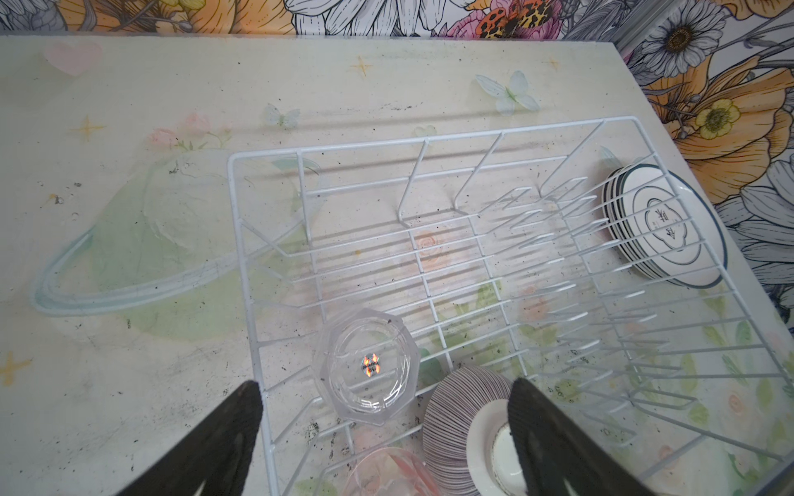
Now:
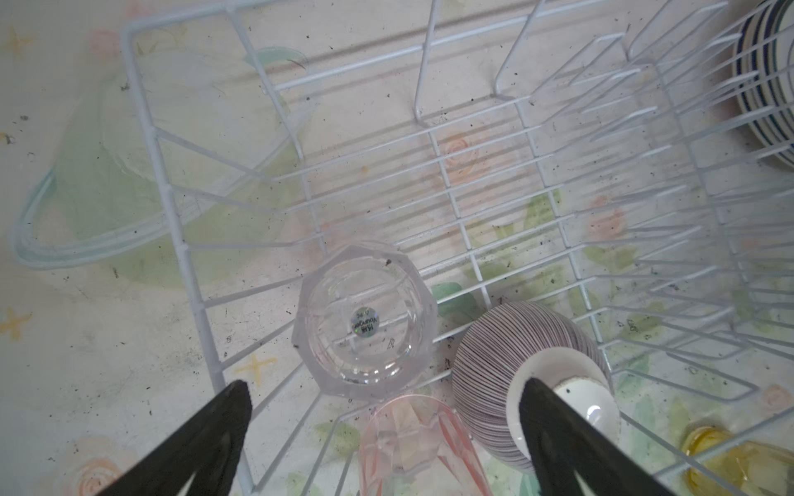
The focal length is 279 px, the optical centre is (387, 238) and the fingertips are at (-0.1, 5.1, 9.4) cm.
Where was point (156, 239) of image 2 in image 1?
[174, 295]
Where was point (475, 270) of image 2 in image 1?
[441, 339]
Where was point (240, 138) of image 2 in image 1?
[262, 219]
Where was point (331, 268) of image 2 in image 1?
[350, 324]
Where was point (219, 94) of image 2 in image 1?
[249, 185]
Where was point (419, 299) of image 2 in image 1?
[409, 352]
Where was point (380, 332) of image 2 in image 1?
[380, 375]
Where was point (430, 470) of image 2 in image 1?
out of view
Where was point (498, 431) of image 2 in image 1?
[460, 473]
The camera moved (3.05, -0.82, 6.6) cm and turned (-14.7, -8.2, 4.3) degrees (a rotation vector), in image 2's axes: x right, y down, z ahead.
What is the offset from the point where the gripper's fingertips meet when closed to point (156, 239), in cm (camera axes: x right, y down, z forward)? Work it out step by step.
Match in image 1: (174, 295)
Lens distortion: small
Corrected for the turn = (174, 295) rotated by (14.7, 8.2, -4.3) degrees = (237, 233)
Parallax in x = 237 - 156 = 81 px
Pixels from centre = 237 - 387 = -150 px
Depth = (focal length * move right - pixels from centre * move ahead) / parallax = (279 * 3.05 - (-150) * 6.6) / 81 = (850.95 - (-990)) / 81 = 1840.95 / 81 = 22.7 cm
Right of the camera = (x - centre x) * depth / focal length = (156 - 387) * 22.7 / 279 = -18.8 cm
Down from the camera = (y - centre y) * depth / focal length = (239 - 238) * 22.7 / 279 = 0.1 cm
Offset = (right, down, depth) - fingertips = (-18.8, 0.1, 22.7) - (-0.1, 5.1, 9.4) = (-18.7, -5.0, 13.3) cm
Between the fingers? no
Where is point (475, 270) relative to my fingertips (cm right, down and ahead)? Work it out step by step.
Match in image 1: (441, 339)
Lens distortion: small, but non-square pixels can throw off triangulation
Depth by eye ~ 22.3 cm
Right of the camera ~ 7.1 cm
Down from the camera ~ 2.4 cm
Offset = (right, down, depth) - fingertips = (7.1, 2.4, 22.3) - (-0.1, 5.1, 9.4) = (7.2, -2.7, 12.9) cm
Between the fingers? no
